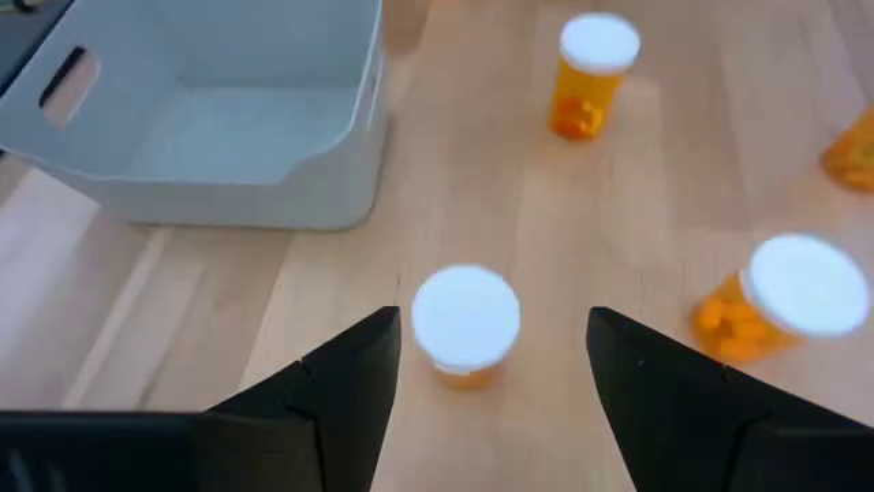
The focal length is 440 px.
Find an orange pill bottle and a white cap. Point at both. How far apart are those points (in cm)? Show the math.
Orange pill bottle: at (794, 299), depth ≈ 18.0 cm
White cap: at (466, 302), depth ≈ 18.4 cm
Gap in the image plane ≈ 13.5 cm
Depth gap = 18.4 − 18.0 = 0.4 cm
Total distance = √(gap in the image plane² + depth gap²) = √(13.5² + 0.4²) = 13.5 cm
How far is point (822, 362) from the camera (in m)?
0.229
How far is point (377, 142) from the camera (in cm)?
27.7
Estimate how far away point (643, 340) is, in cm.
8.4
